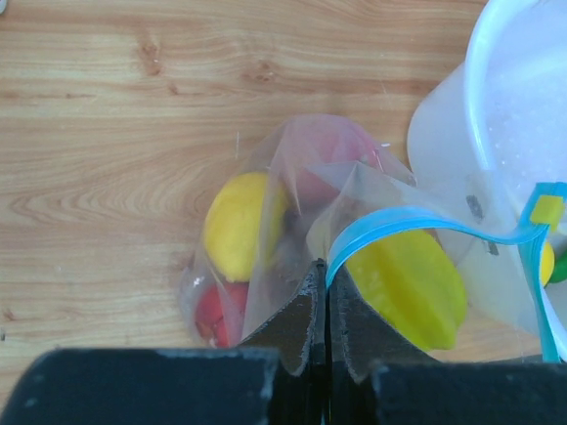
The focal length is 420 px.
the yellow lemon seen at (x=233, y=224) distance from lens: 296mm.
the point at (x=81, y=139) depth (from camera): 340mm.
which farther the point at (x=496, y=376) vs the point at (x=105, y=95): The point at (x=105, y=95).
